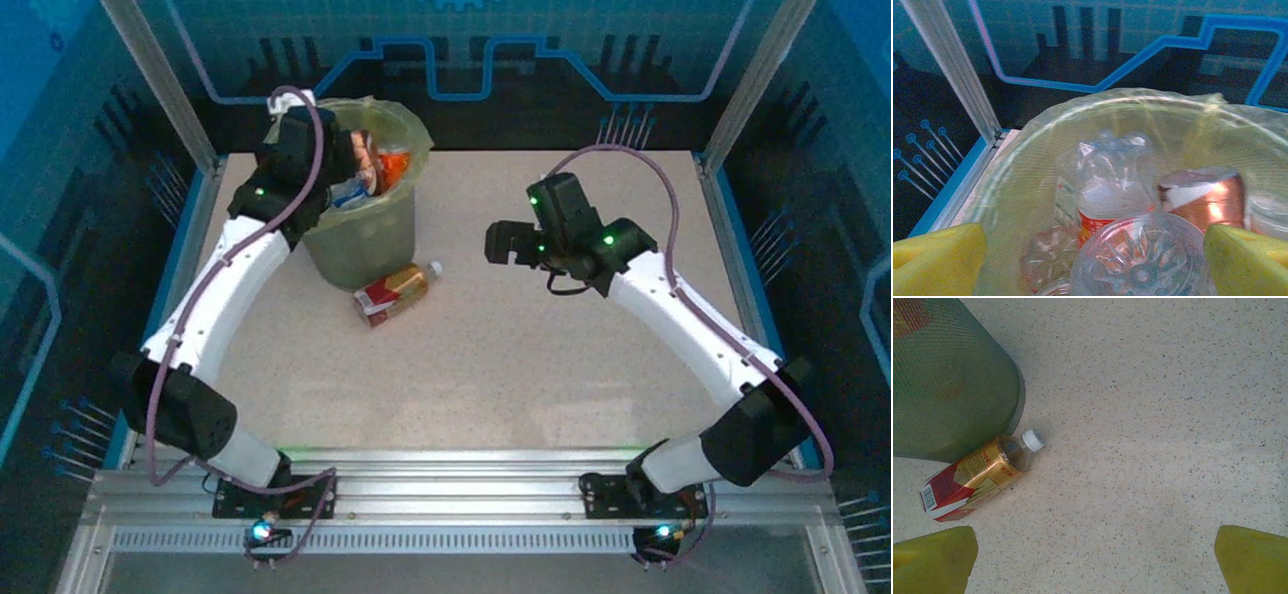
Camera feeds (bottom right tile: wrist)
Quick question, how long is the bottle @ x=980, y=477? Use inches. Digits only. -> 7.2
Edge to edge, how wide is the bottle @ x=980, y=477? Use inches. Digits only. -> 2.6
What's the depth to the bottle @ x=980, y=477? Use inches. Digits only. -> 12.3
